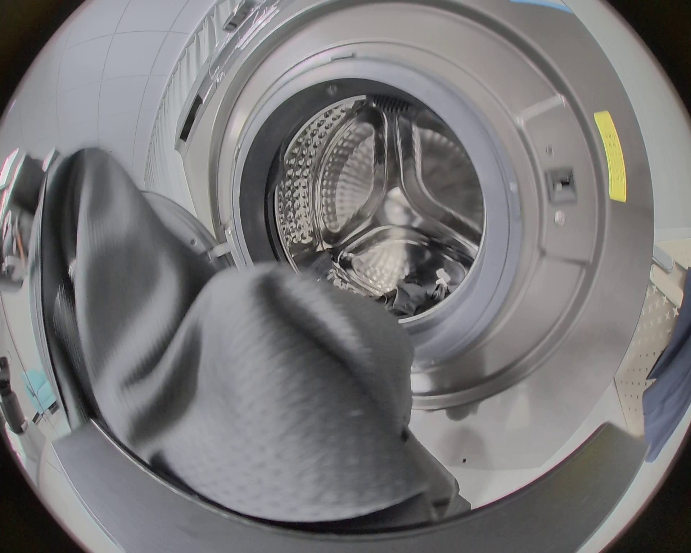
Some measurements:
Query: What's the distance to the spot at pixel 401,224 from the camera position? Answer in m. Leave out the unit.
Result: 0.411
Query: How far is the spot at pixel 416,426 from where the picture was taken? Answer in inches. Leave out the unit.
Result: 8.9
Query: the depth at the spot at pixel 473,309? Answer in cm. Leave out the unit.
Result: 12.8
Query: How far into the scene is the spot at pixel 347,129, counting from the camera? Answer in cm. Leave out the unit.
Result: 37.9
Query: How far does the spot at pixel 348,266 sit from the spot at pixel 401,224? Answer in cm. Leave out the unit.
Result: 20.6
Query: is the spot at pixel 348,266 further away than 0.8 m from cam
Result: no
